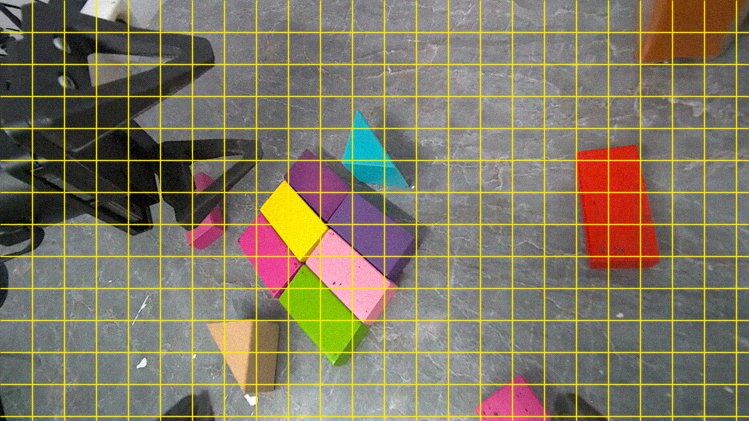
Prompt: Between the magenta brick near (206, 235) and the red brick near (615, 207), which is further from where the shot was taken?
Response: magenta brick

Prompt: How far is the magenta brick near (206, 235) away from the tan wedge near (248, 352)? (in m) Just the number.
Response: 0.12

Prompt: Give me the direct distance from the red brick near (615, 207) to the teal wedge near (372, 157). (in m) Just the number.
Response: 0.14

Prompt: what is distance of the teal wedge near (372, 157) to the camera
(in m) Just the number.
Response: 0.24

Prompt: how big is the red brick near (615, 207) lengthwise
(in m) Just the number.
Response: 0.06

